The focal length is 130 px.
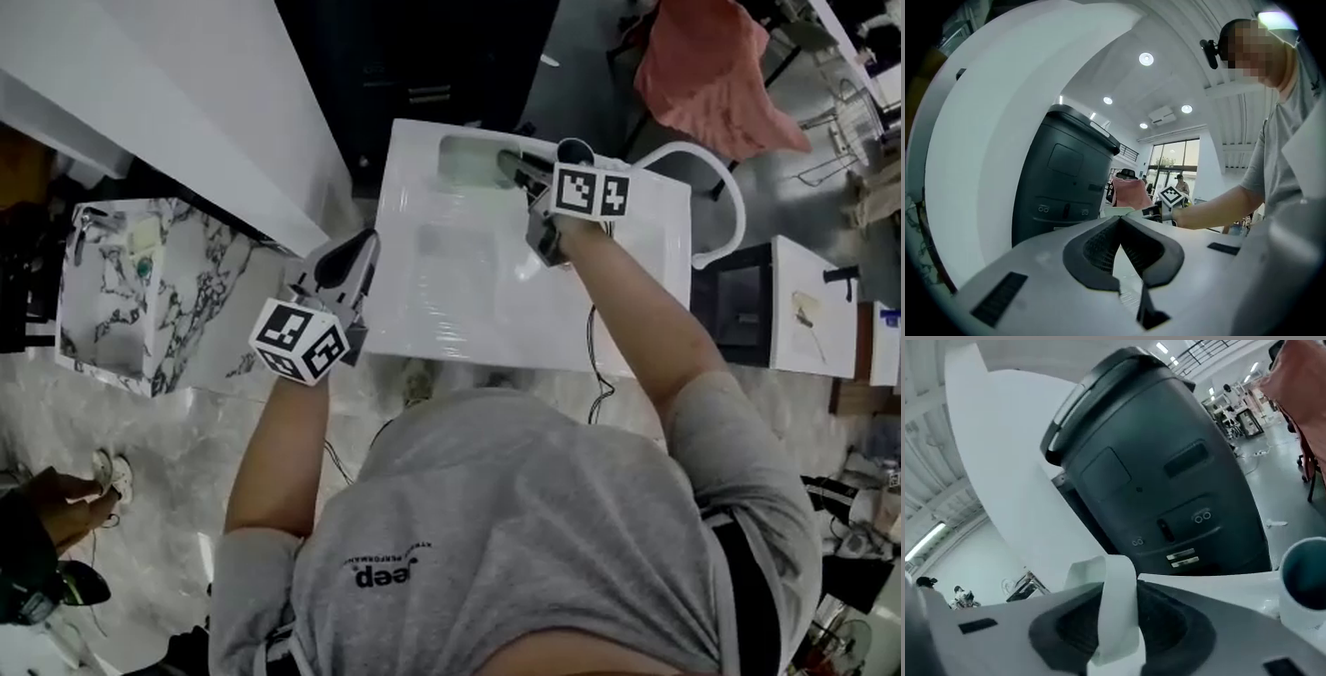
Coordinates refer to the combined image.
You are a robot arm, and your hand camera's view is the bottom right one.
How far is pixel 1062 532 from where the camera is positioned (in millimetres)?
451

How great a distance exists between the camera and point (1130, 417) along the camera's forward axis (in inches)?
12.40

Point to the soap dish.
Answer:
[1113, 627]

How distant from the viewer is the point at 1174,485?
333 mm

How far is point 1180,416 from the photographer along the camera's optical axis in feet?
0.90

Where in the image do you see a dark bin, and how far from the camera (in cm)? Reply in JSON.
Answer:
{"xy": [1154, 481], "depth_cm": 35.4}

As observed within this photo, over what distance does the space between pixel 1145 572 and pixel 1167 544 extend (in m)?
0.19

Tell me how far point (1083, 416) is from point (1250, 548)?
2.145ft

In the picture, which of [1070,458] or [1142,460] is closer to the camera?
[1142,460]

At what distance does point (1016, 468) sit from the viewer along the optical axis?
1.366ft

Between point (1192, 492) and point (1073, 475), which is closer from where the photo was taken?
point (1192, 492)

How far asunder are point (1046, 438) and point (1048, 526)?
286 mm

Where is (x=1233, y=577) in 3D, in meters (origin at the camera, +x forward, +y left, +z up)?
(0.172, -0.209, -0.124)

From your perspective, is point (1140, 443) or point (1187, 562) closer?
point (1140, 443)

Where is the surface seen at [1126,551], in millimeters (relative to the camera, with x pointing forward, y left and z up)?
(516, -45, -172)

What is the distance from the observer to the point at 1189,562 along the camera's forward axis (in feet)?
1.31

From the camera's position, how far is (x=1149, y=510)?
1.290ft

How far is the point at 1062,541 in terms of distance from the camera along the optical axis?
0.44 metres

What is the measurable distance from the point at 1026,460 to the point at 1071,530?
0.31 meters
